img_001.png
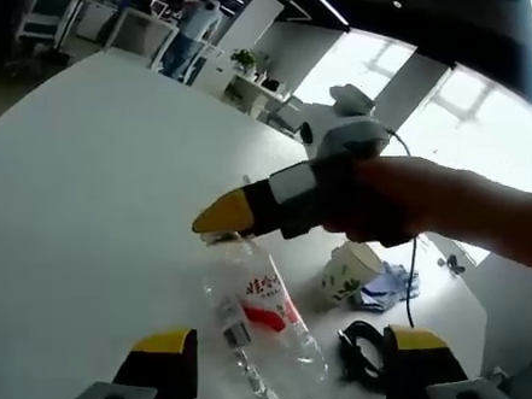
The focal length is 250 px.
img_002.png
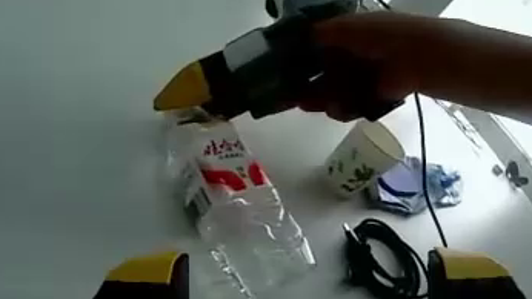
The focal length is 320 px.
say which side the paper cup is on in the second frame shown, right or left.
right
